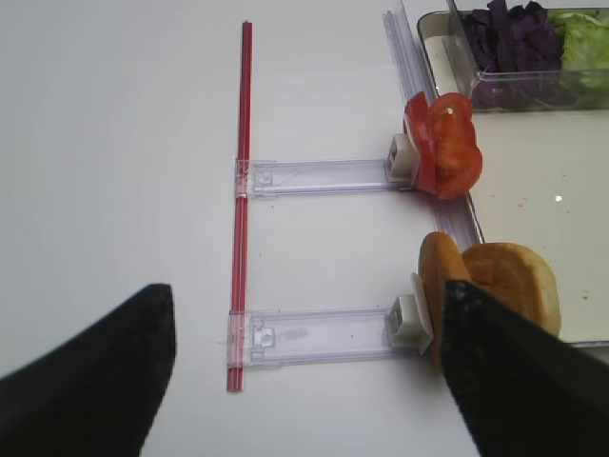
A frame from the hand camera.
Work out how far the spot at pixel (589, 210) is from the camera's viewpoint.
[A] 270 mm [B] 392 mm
B
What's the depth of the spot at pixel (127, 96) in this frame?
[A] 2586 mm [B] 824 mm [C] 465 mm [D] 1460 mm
C
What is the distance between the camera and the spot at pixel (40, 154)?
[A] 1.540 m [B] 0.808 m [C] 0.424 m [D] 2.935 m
C
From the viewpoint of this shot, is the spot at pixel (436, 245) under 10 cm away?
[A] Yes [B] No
B
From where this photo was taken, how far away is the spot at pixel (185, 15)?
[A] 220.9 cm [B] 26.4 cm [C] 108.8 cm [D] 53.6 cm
D
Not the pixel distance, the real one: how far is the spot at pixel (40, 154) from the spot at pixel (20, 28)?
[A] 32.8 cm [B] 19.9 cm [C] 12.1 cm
B
